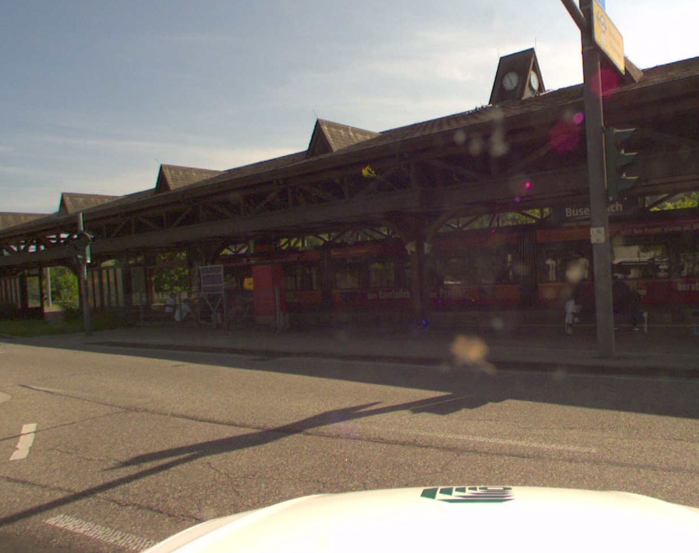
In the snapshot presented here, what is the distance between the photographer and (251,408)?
7216 mm

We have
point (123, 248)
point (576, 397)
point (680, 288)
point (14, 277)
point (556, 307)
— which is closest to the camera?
point (576, 397)

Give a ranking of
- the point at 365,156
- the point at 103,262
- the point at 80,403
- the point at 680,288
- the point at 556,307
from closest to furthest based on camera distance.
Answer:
1. the point at 80,403
2. the point at 365,156
3. the point at 680,288
4. the point at 556,307
5. the point at 103,262

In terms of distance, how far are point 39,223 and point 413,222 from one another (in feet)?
89.2

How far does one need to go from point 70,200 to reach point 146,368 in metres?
25.5

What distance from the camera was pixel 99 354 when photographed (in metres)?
14.6

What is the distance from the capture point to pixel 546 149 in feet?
40.1

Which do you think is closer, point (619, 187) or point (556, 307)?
point (619, 187)

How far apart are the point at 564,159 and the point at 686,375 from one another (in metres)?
13.2

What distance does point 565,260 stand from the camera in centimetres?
1981

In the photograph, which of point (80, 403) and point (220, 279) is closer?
point (80, 403)

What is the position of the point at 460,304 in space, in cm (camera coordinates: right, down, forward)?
(482, 118, 2316)

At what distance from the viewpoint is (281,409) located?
7064 mm

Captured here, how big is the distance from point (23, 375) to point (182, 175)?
16.6m

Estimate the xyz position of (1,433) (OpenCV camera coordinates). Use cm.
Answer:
(-363, 166, 688)

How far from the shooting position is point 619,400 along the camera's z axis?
6.08 meters

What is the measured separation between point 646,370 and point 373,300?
1944cm

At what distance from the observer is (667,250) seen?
17.2 meters

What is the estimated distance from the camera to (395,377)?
8727mm

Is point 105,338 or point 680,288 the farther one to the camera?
point 105,338

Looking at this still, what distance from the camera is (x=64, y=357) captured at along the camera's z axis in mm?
14688

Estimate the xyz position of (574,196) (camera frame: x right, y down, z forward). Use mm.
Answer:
(5163, -1824, 12034)

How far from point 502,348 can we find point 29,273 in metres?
29.6
